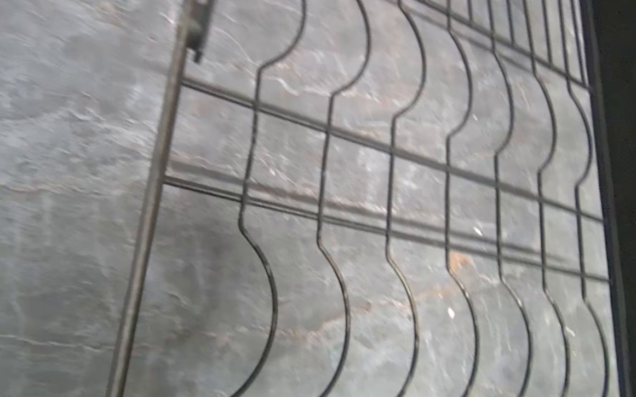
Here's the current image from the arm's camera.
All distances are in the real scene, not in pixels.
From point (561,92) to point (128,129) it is 0.303 m.
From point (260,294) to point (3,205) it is 0.104 m.
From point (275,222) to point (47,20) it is 0.122 m.
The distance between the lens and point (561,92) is 0.307 m.
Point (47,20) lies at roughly 0.141 m from the camera.
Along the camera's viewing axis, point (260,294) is 0.159 m out.
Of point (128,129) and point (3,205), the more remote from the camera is point (128,129).
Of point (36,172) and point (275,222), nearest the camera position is point (36,172).
